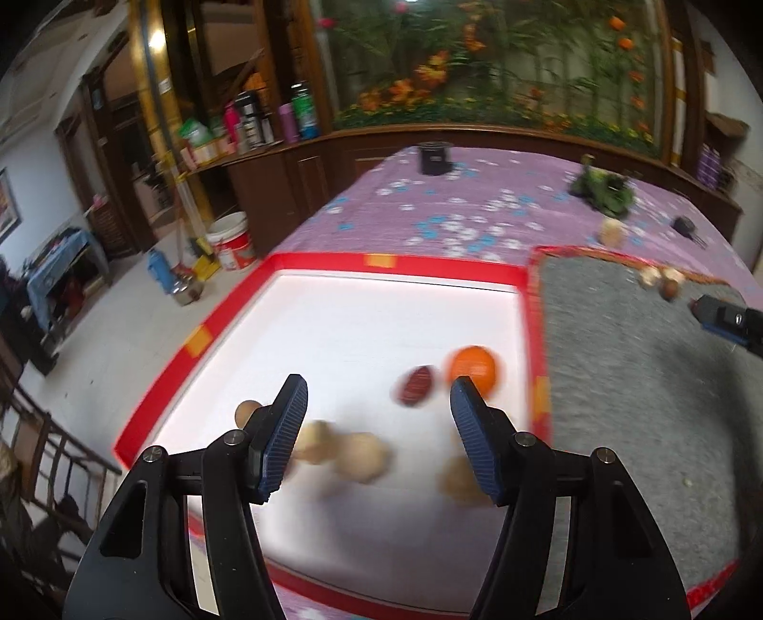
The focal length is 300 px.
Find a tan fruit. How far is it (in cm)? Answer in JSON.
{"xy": [613, 234], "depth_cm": 27.8}
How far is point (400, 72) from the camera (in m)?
1.04
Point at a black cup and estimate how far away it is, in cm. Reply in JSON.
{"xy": [435, 158], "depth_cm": 50.0}
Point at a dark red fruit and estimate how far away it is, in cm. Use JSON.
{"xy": [416, 385], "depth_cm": 17.2}
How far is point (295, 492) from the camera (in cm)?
13.8
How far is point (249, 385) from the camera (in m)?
0.20
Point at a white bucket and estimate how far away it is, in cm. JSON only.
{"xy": [231, 241], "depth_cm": 170.0}
